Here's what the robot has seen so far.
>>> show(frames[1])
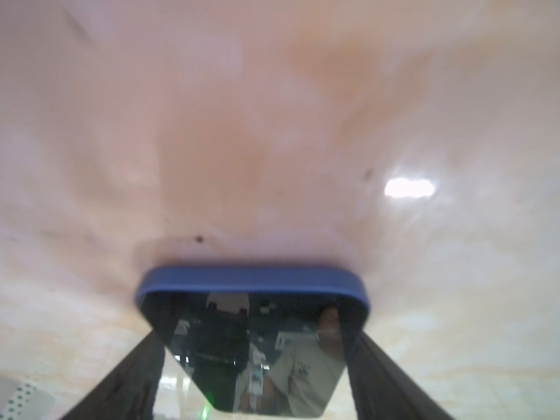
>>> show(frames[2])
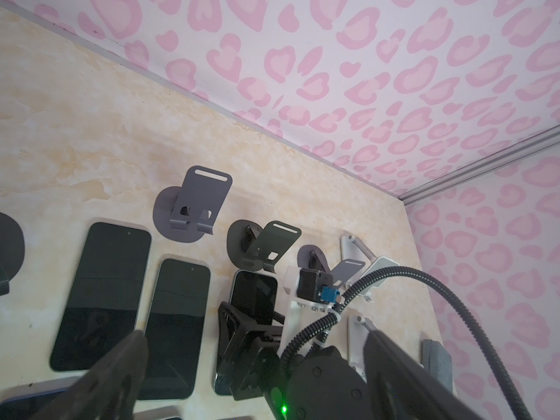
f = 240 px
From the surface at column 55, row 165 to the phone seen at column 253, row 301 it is 0.311 m.
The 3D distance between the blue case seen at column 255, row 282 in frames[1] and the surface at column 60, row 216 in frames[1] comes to 0.059 m.
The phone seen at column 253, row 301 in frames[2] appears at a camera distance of 0.351 m.
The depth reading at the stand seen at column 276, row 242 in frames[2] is 0.338 m.
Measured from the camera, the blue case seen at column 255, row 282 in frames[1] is 0.067 m away.
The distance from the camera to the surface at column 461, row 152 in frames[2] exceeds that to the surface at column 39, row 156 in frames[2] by 0.442 m.
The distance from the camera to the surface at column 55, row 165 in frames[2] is 0.260 m.
